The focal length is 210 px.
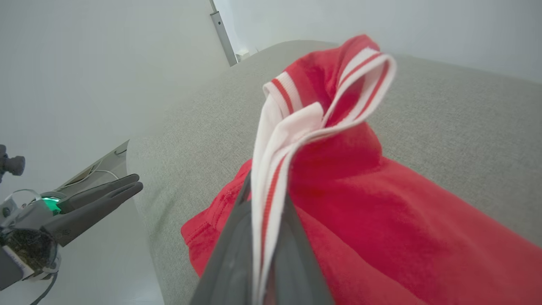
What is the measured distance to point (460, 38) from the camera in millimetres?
372

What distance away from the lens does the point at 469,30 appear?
0.353 metres

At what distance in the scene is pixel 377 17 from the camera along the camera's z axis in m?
0.470

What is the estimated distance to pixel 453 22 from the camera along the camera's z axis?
36.5 centimetres

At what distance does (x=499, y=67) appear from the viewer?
0.348 m

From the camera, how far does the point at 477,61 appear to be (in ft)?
1.217

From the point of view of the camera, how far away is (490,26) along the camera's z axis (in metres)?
0.325

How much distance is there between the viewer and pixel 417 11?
0.401 metres

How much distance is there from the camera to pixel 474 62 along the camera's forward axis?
0.375 meters
